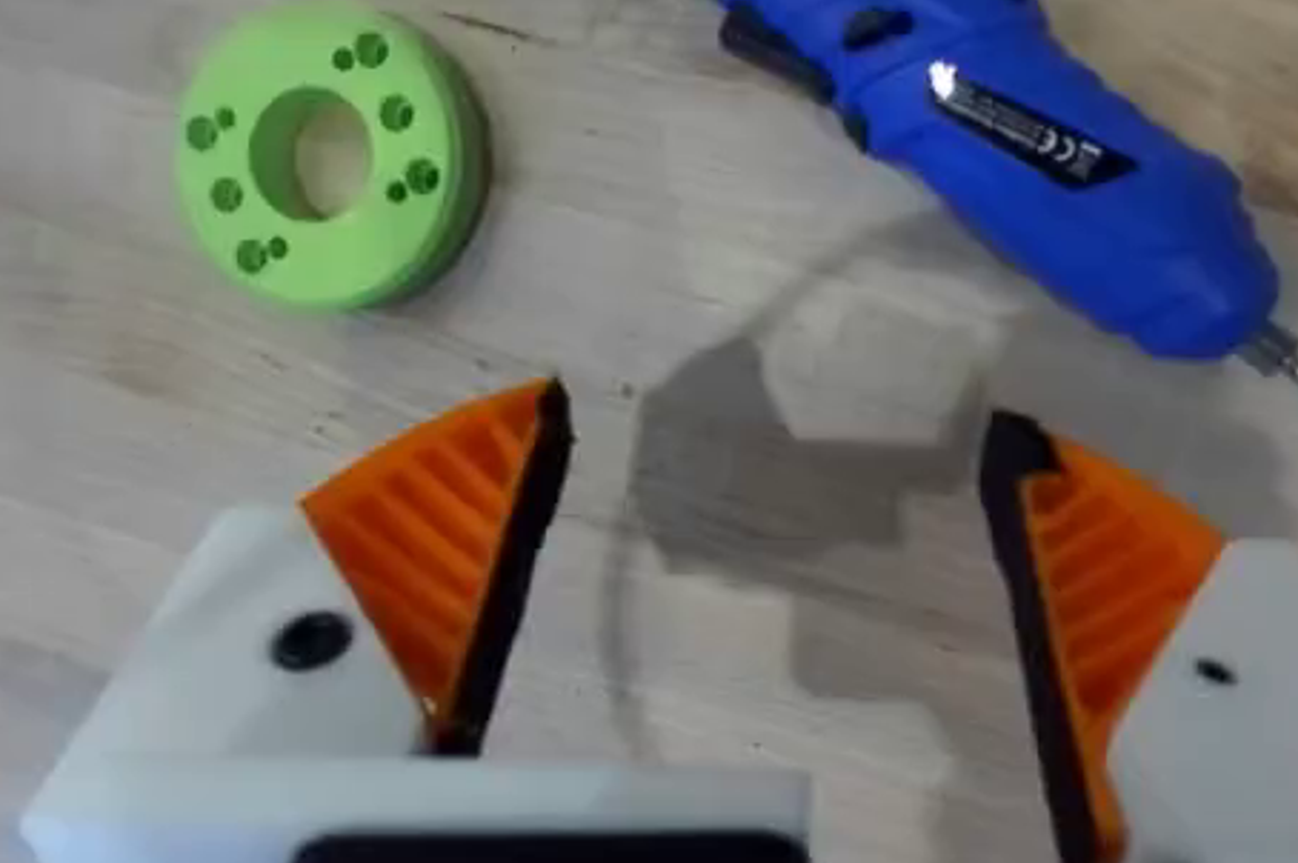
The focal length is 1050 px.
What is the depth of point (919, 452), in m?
0.294
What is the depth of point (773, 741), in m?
0.305
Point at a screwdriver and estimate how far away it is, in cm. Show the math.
Location: (902, 32)
Edges: (918, 176), (1043, 12)
Apparent size = sqrt((1043 - 918)^2 + (176 - 12)^2) = 206 px
True size: about 5.0 cm
Distance = focal length * true size / apparent size = 1050 * 5.0 / 206 = 25.5 cm
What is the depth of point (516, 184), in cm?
30.7
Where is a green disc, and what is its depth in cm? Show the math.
Location: (313, 55)
Edges: (178, 155), (484, 155)
Apparent size = 484 - 178 = 306 px
True size: about 8.9 cm
Distance = focal length * true size / apparent size = 1050 * 8.9 / 306 = 30.5 cm
